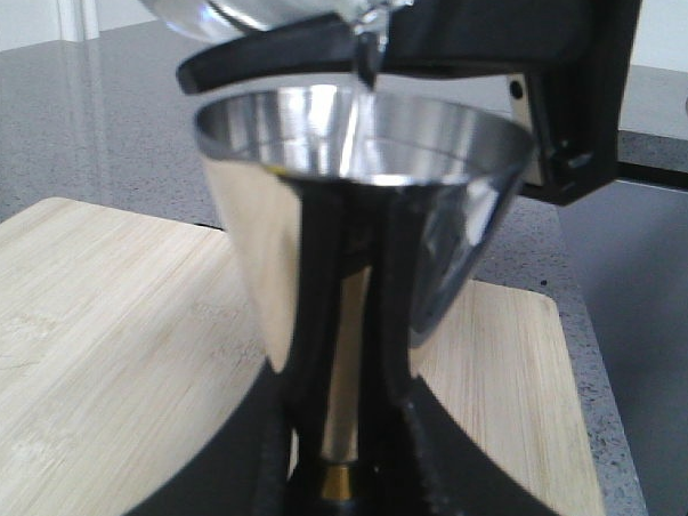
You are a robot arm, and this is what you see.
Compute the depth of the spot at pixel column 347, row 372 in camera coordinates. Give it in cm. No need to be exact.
about 8 cm
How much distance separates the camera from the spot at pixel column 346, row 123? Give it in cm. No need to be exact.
about 11 cm
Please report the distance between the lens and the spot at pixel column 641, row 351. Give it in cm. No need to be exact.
about 76 cm
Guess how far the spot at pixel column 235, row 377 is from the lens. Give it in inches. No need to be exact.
about 8 in
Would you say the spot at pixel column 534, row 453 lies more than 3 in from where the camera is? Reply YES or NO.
YES
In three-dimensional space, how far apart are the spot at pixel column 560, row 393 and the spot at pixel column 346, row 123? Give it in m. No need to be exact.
about 0.16 m
